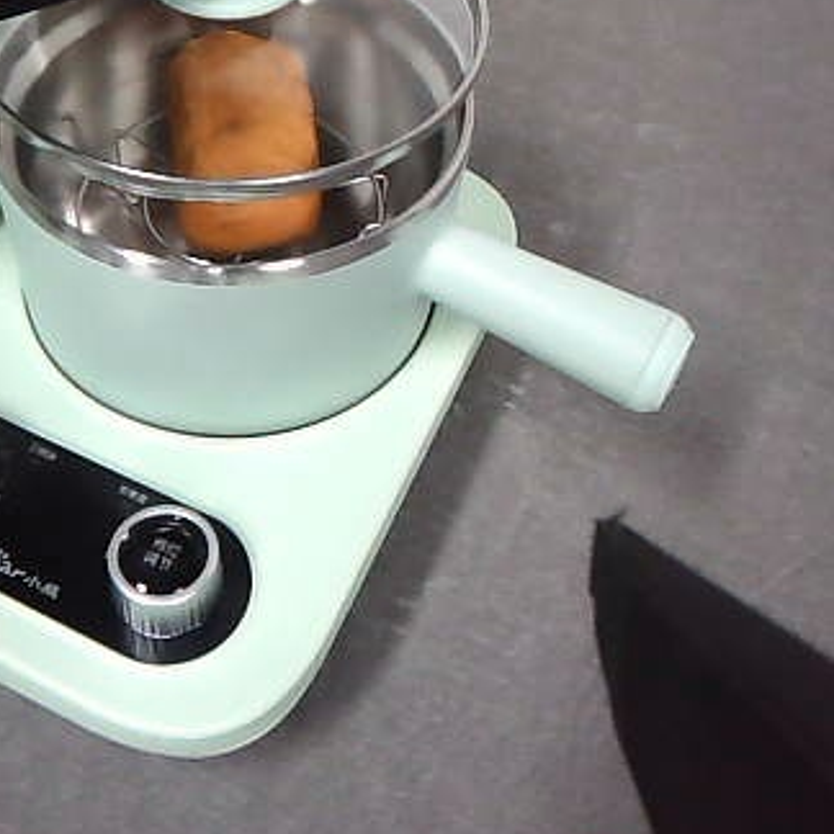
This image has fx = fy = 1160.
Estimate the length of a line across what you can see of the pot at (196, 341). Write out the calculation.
Actual span ≈ 15.6 cm
Opposite edges: (55, 362), (469, 137)
Apparent span = √((469 - 55)² + (362 - 137)²) = 471 px
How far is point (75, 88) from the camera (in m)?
0.41
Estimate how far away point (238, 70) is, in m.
0.37
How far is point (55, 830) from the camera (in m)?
0.36
